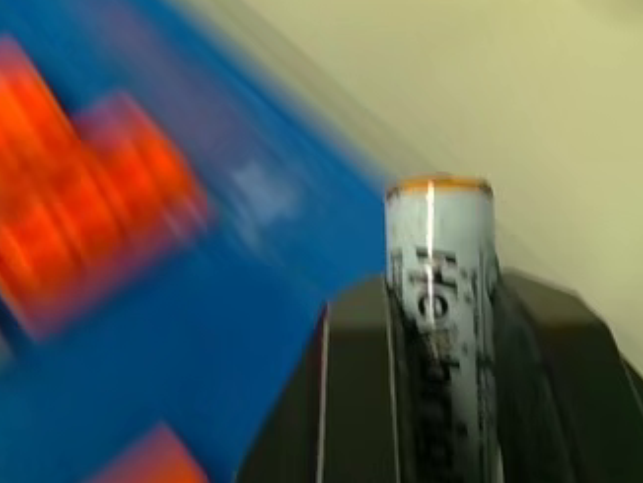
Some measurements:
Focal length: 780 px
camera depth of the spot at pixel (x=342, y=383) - 7.0 cm.
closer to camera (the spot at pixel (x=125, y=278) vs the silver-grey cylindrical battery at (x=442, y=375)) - The silver-grey cylindrical battery at (x=442, y=375).
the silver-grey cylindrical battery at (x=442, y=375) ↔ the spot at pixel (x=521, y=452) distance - 1.4 cm.
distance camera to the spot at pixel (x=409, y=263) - 9.0 cm.
